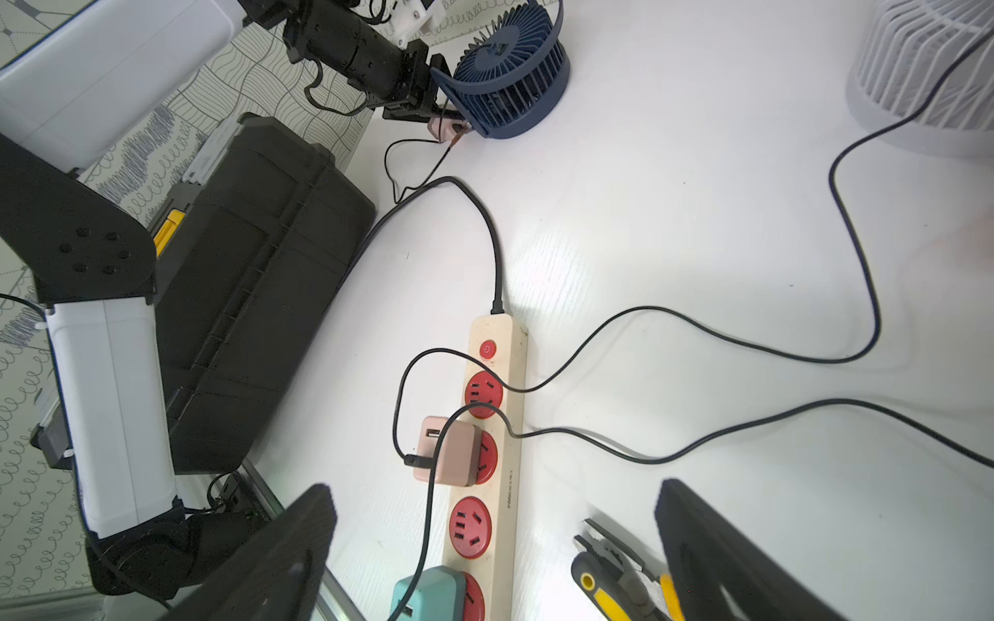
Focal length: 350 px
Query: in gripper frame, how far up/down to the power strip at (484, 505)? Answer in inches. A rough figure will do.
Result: Down by 6 inches.
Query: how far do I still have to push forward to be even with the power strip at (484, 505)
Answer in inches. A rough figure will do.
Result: About 4 inches.
